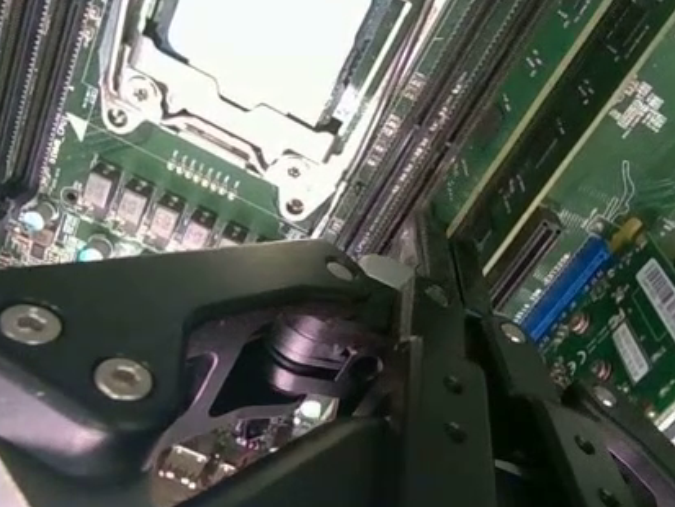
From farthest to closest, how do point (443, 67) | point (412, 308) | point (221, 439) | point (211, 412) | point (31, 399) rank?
point (221, 439) > point (443, 67) > point (412, 308) > point (211, 412) > point (31, 399)

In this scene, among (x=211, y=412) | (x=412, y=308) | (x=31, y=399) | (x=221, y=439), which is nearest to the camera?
(x=31, y=399)

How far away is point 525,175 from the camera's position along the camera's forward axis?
0.552 feet

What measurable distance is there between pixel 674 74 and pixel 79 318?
0.161 metres

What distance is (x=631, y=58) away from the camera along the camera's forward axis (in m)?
0.142

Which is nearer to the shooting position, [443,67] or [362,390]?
[362,390]

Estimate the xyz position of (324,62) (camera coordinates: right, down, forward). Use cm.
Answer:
(-0.3, -5.0, 17.2)

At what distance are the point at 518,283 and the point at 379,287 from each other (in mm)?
84

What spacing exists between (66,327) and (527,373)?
78mm

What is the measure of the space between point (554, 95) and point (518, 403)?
0.098m

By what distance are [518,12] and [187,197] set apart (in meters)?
0.109

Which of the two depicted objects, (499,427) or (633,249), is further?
(633,249)

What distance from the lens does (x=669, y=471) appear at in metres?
0.102

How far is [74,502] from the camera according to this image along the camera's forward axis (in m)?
0.069

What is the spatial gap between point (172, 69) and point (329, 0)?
46 mm

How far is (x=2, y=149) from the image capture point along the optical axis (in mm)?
197

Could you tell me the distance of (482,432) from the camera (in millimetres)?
86

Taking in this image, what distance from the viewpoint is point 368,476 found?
7.9 centimetres

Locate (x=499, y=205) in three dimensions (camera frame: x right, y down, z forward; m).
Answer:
(0.044, -0.013, 0.175)

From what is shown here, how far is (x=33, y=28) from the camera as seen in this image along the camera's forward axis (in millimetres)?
181

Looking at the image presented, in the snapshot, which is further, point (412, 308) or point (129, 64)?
point (129, 64)

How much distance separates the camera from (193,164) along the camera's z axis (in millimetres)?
197

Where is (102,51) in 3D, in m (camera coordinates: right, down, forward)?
(-0.063, -0.055, 0.183)
